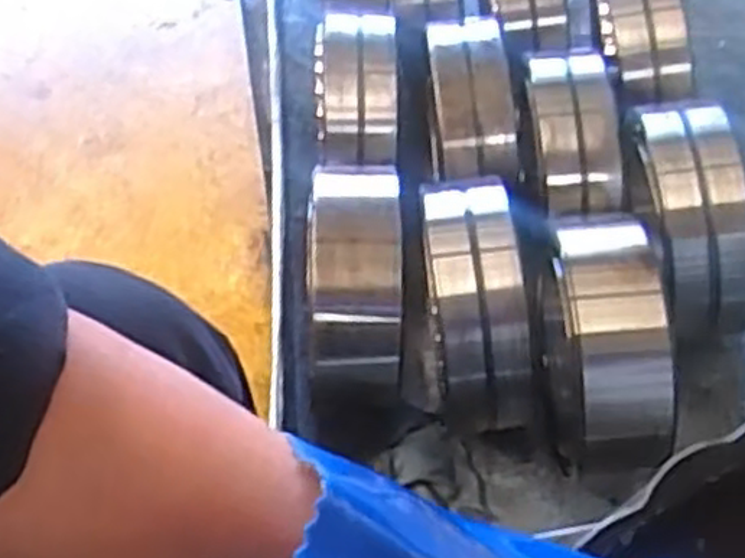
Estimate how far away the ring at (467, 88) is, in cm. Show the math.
Edge pixels: (470, 16), (481, 177)
True size ≈ 12.8 cm
Size in the image = √((481 − 470)² + (177 − 16)²) = 161 px
Focal length ≈ 950 px
Distance = focal length × true size / size in the image = 950 × 12.8 / 161 = 75.5 cm
